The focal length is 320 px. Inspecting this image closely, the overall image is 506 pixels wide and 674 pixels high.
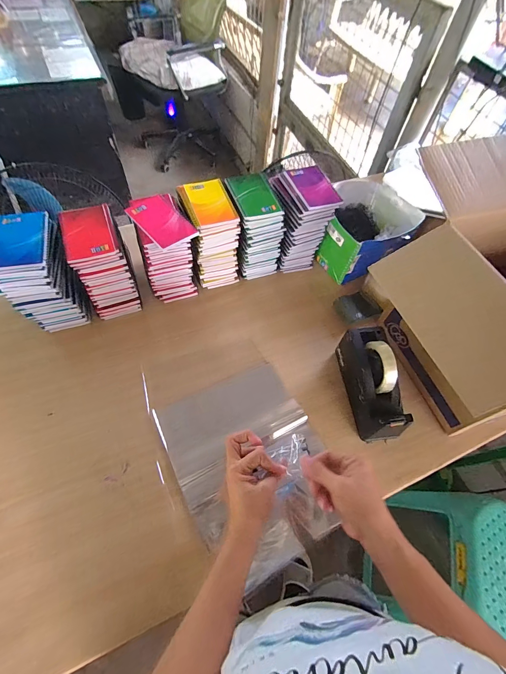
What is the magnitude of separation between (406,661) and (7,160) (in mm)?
2593

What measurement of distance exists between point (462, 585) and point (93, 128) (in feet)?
8.361

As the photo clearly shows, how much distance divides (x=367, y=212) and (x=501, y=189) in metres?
0.355

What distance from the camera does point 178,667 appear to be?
1.023 feet

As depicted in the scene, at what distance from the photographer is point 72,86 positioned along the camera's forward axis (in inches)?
66.48

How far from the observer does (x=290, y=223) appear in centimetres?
69.3

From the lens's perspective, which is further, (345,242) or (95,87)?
(95,87)

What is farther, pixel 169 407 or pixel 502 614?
pixel 502 614

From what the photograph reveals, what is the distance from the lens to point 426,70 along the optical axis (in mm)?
986

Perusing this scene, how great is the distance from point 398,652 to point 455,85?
4.412 feet

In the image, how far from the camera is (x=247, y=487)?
1.304ft

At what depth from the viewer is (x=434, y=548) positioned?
138.0cm

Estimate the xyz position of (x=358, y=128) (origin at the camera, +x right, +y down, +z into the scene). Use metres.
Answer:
(0.454, -0.900, 1.362)

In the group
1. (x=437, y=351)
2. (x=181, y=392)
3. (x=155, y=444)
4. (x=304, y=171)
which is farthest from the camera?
(x=304, y=171)

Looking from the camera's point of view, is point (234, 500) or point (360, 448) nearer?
point (234, 500)

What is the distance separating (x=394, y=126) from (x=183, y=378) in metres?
1.205

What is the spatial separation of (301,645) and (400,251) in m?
0.491

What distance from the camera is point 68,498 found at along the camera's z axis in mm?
522

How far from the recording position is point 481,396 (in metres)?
0.426

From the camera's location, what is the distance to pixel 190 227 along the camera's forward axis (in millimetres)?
615

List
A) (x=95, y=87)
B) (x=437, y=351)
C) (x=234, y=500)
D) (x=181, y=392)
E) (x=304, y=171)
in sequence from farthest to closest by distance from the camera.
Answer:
(x=95, y=87)
(x=304, y=171)
(x=181, y=392)
(x=437, y=351)
(x=234, y=500)

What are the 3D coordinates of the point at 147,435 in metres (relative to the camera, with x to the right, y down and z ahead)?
(-0.194, 0.181, 0.584)

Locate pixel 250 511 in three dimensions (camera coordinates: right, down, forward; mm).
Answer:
(-3, 214, 387)
